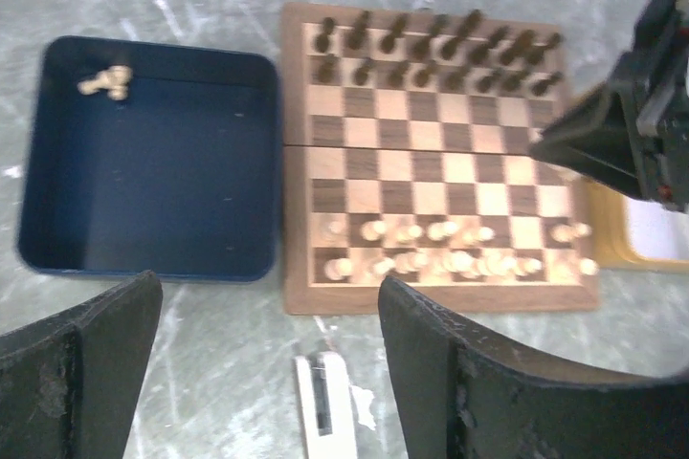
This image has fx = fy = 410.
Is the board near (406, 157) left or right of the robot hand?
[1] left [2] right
[2] right
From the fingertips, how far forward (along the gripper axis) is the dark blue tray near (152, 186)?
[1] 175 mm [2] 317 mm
[1] 175 mm
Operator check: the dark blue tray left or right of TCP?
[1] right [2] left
[2] left
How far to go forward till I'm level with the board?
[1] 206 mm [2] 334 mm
[1] 206 mm
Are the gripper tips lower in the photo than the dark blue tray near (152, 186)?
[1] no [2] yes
[2] yes
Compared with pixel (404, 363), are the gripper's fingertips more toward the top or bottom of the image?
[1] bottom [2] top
[2] top
